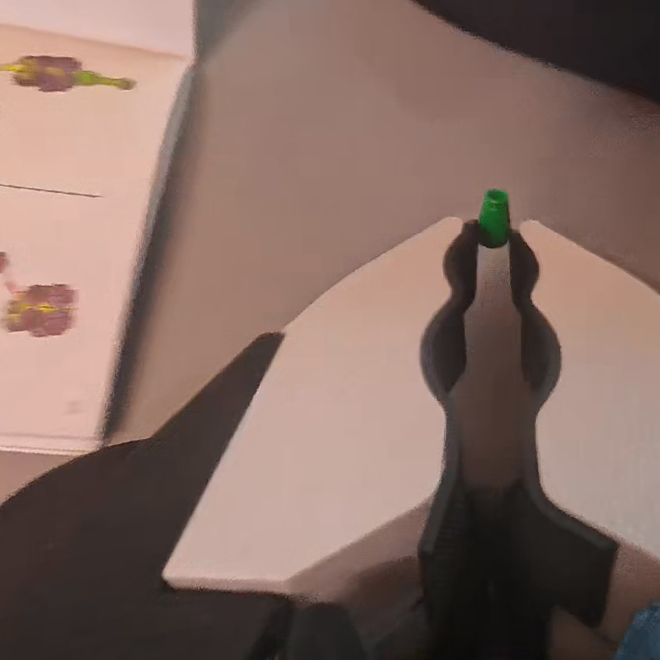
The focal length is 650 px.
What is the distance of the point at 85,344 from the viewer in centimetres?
16.1

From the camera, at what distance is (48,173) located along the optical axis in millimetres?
169

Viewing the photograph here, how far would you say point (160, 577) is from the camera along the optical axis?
72 millimetres

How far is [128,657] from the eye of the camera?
0.218ft

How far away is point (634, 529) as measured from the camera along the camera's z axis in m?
0.06

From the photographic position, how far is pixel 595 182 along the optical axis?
17.5cm

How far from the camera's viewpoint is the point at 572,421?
0.251 ft

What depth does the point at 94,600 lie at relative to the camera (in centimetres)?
7.2
